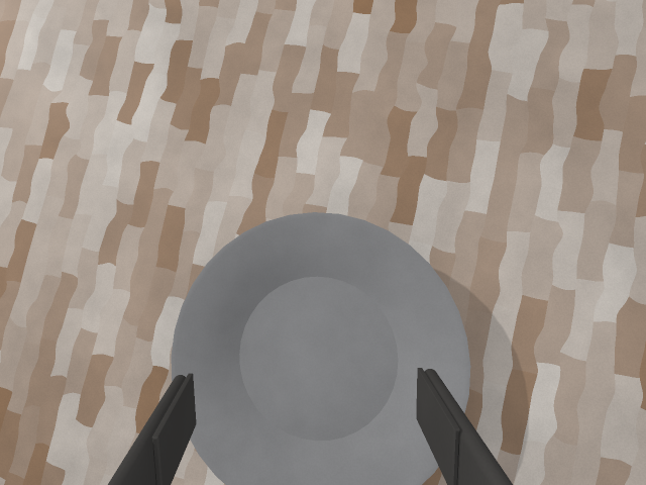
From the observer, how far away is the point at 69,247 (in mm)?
283

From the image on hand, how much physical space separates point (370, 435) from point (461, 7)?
26.9 cm

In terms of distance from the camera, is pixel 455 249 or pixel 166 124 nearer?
pixel 455 249

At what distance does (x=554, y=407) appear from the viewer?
9.32 inches

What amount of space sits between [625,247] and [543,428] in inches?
4.40

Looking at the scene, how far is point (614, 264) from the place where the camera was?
24.2 centimetres

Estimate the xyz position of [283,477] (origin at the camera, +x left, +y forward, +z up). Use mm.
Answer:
(23, 236, -132)

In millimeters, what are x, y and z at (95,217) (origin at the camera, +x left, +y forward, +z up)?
(157, 283, 17)

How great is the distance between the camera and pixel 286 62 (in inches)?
11.06

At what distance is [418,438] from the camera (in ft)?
0.752

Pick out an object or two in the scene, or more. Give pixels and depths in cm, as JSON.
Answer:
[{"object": "plate", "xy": [317, 354], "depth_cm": 25.1}]

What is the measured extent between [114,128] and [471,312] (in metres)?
0.266

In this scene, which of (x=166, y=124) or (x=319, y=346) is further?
(x=166, y=124)

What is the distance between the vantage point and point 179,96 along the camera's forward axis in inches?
11.31

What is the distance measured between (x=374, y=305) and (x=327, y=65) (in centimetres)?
15.9

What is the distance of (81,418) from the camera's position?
0.267 m

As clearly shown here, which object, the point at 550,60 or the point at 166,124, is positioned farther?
the point at 166,124

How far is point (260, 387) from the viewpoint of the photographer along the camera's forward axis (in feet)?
0.828
